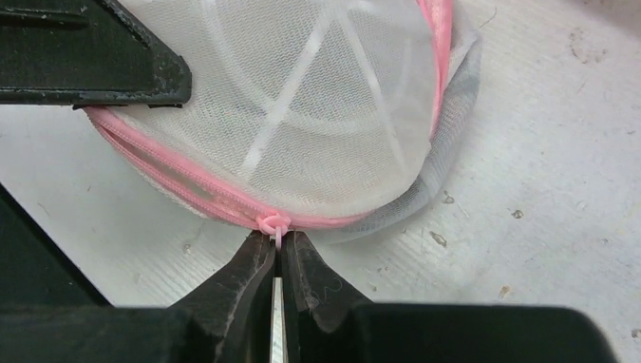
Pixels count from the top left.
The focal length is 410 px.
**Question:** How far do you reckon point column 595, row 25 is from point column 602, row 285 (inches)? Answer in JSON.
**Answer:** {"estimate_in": 6}

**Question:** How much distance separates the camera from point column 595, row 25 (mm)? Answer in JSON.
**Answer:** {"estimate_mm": 261}

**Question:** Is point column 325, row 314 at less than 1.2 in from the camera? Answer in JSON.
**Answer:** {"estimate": false}

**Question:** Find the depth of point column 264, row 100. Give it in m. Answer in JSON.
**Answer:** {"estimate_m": 0.14}

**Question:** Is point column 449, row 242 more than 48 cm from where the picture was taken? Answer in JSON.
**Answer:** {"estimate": false}

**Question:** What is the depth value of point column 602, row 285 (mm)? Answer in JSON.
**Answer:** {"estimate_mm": 222}

